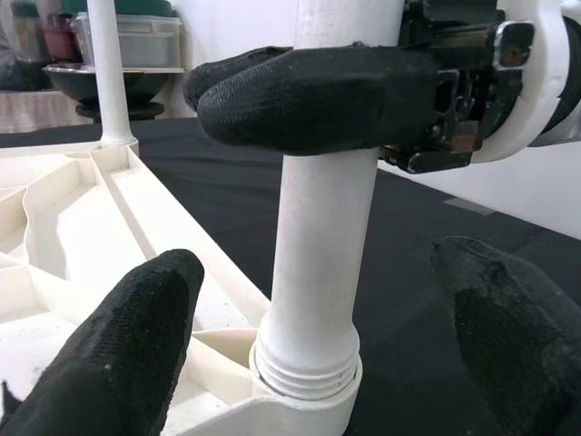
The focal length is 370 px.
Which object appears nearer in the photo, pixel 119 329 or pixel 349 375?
pixel 119 329

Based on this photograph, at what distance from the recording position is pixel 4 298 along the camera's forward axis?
0.776 ft

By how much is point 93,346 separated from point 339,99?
7.2cm

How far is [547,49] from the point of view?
0.113 m

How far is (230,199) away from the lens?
0.468 m

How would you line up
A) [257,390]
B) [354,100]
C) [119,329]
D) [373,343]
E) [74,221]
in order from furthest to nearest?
[74,221] > [373,343] > [257,390] > [354,100] > [119,329]

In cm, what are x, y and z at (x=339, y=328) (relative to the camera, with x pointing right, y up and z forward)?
(2.0, -5.0, 16.0)

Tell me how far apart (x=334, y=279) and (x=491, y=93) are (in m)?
0.085

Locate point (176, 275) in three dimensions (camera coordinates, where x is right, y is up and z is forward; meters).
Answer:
(-0.027, -0.014, 0.084)

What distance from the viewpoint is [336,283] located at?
0.491ft

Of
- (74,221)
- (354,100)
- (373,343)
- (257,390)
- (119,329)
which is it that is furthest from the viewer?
(74,221)

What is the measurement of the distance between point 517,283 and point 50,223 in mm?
387

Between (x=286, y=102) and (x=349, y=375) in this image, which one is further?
(x=349, y=375)

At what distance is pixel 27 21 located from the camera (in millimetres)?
1145

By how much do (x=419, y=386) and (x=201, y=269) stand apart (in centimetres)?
17.4

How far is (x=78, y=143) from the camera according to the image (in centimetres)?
51.3

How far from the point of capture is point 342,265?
148 mm

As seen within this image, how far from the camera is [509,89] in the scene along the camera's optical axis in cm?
11.7

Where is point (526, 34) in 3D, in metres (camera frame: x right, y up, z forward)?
(0.069, 0.053, 0.110)

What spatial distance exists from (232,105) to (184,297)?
0.151 feet

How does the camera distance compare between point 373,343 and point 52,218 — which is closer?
point 373,343

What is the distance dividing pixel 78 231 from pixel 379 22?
327 mm

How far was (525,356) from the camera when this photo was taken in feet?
0.213
